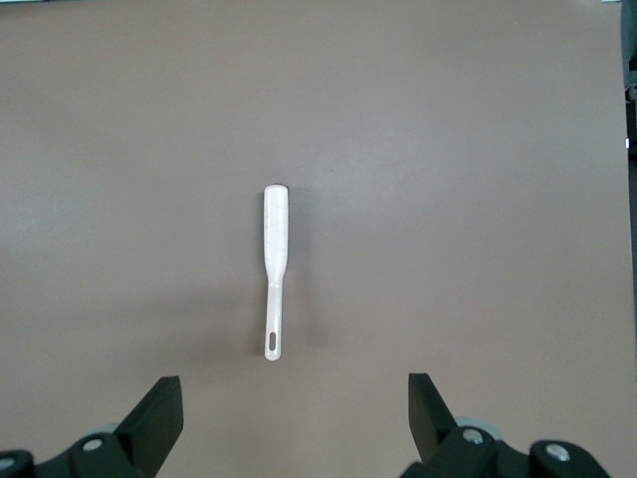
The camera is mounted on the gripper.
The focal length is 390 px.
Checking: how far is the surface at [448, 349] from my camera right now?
69.1 cm
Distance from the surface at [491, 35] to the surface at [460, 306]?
47.7 cm
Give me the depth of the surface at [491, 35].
66.3 cm
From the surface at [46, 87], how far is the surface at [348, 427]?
78.3 cm
